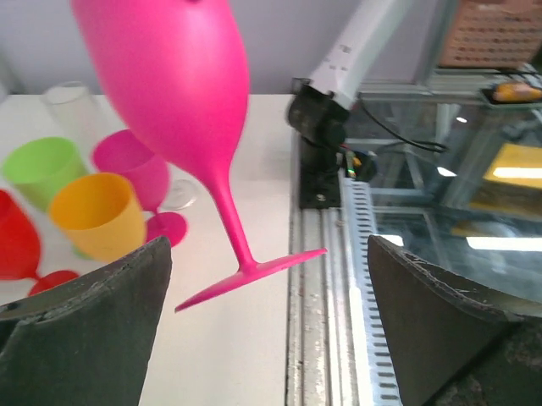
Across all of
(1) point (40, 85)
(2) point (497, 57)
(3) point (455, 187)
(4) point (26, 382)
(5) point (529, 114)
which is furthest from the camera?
(1) point (40, 85)

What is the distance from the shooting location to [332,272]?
0.457 m

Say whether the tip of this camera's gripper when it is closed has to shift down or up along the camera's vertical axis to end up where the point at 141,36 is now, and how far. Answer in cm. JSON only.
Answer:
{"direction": "up", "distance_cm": 9.2}

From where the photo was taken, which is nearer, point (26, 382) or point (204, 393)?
point (26, 382)

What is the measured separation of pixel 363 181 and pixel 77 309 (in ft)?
1.762

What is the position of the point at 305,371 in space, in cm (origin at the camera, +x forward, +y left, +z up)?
(37.5, -3.6, -19.3)

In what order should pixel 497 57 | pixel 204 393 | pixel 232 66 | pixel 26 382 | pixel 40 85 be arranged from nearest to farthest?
pixel 26 382 < pixel 232 66 < pixel 204 393 < pixel 497 57 < pixel 40 85

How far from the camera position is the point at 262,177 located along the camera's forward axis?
1.923 ft

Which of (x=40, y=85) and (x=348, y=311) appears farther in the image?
(x=40, y=85)

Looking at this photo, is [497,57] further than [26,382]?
Yes

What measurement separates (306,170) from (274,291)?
0.741 ft

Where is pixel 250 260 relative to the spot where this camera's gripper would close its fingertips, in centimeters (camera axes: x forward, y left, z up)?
(0.9, 0.9, -0.9)

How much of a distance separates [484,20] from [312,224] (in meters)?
0.629

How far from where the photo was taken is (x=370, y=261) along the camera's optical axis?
0.146 meters

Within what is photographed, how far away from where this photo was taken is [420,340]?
3.82 inches

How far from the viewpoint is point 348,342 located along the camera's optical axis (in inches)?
15.55

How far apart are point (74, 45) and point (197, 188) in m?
0.516

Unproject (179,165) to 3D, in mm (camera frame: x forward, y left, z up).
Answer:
(162, 46, 19)

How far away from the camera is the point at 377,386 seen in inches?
14.25

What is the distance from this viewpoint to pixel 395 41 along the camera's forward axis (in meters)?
0.714

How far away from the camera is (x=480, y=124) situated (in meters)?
0.667

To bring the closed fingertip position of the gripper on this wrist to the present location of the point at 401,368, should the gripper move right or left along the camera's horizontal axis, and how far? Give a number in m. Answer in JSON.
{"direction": "right", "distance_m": 0.046}

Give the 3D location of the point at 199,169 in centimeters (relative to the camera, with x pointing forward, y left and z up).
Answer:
(16.0, 3.6, 1.7)

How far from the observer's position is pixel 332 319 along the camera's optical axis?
0.415 m

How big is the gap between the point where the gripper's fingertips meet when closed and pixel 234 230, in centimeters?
2.1

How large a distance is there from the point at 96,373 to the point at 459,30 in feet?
2.988

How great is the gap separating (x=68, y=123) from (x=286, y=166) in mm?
343
